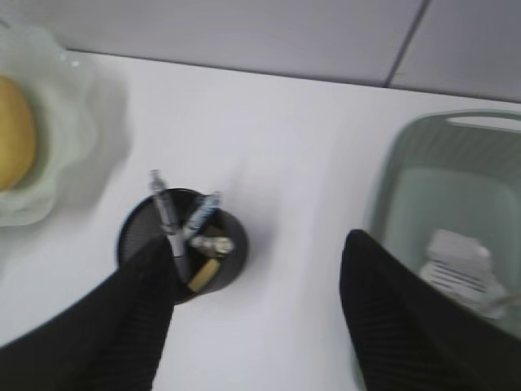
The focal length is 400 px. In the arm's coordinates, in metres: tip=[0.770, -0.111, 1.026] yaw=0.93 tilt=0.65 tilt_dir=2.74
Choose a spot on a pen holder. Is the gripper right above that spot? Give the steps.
Pen holder: pixel (142, 227)
Going straight down, the gripper lands at: (302, 262)
Gap right in the image ≈ -0.119 m
Gap up in the image ≈ 0.029 m
Image right, in the arm's axes = (cos(yaw), sin(yaw)) = (cos(0.93), sin(0.93)) = (0.598, 0.802)
Image up, in the arm's axes = (-sin(yaw), cos(yaw)) = (-0.802, 0.598)
Move = gap right × image right + gap up × image up = -0.119 × (0.598, 0.802) + 0.029 × (-0.802, 0.598) = (-0.094, -0.078) m
Target = tip + move = (0.770, -0.111) + (-0.094, -0.078) = (0.676, -0.189) m
Distance to move = √((-0.094)² + (-0.078)²) = 0.122 m
Lined up (within 0.02 m)? 0.122 ≥ 0.02, so no
